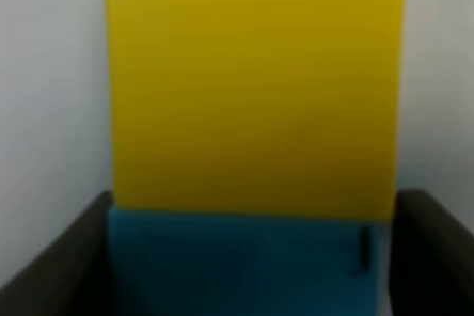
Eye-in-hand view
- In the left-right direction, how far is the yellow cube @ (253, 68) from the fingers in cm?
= 0.2 to the left
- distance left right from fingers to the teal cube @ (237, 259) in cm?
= 0.4 to the left
